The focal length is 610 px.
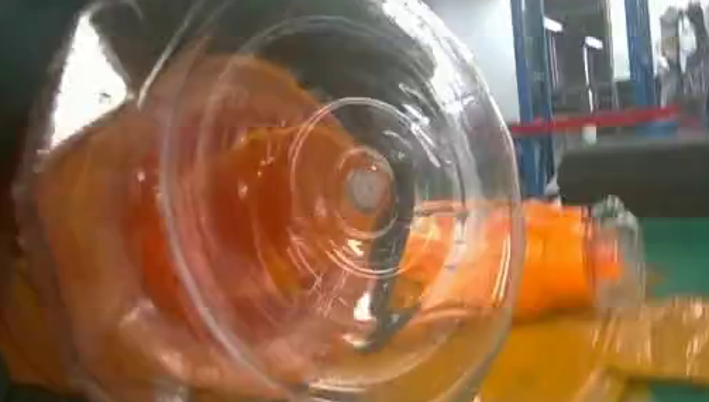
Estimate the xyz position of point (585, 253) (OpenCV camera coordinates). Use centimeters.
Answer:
(15.2, 3.4, 38.8)

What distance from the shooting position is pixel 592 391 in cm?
29.1

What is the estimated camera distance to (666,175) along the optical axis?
71.7cm

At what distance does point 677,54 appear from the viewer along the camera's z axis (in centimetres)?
281.8

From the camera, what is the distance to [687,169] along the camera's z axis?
2.310ft

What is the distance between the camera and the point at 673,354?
12.97 inches

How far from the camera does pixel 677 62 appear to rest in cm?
283.3

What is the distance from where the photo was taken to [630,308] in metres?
0.398

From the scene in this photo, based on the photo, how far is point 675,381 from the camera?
1.013ft

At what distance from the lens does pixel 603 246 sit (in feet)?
1.255
